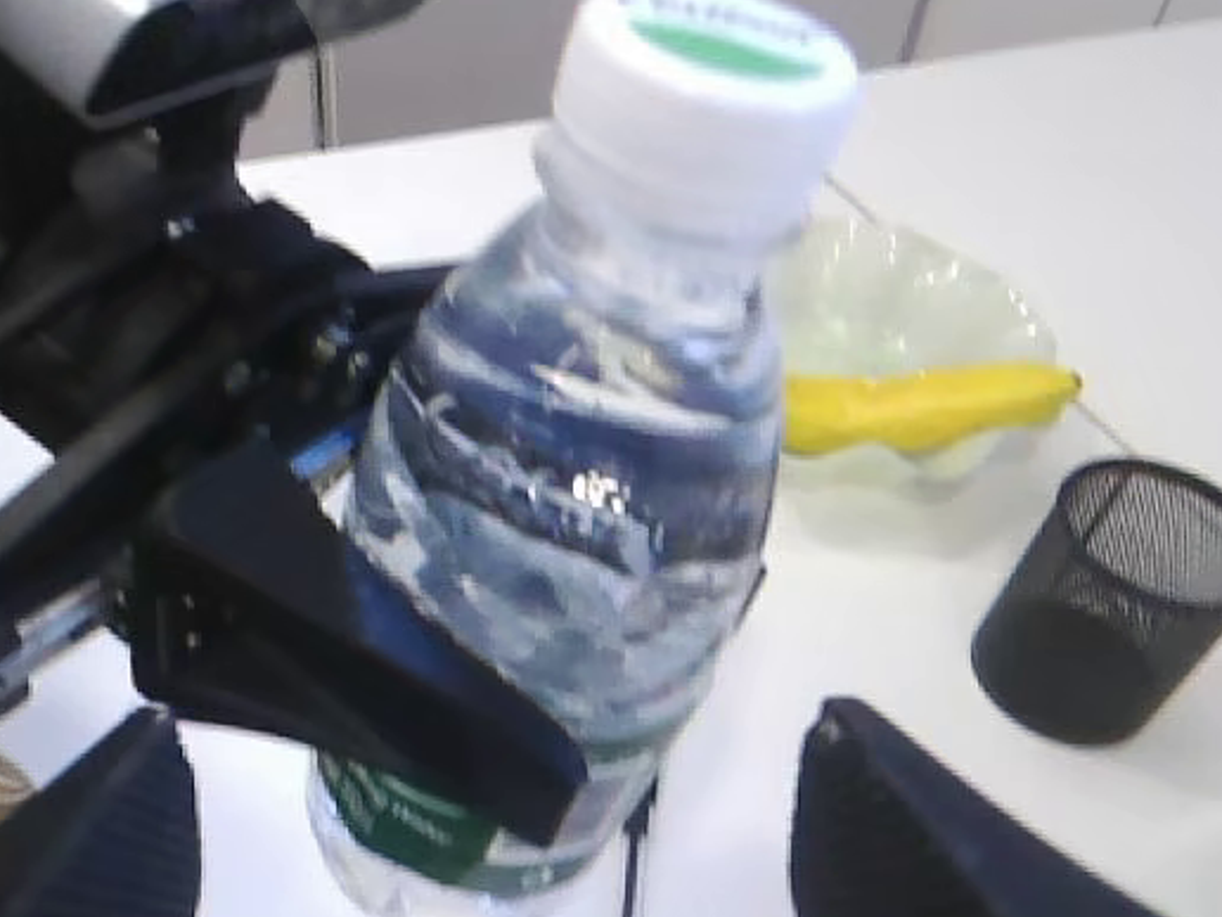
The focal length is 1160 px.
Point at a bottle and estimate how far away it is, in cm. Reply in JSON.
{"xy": [571, 465], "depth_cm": 18.7}
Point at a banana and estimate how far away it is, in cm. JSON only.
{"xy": [924, 406], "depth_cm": 59.7}
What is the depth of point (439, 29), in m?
1.426
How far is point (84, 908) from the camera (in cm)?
8.9
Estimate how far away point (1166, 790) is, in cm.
50.0
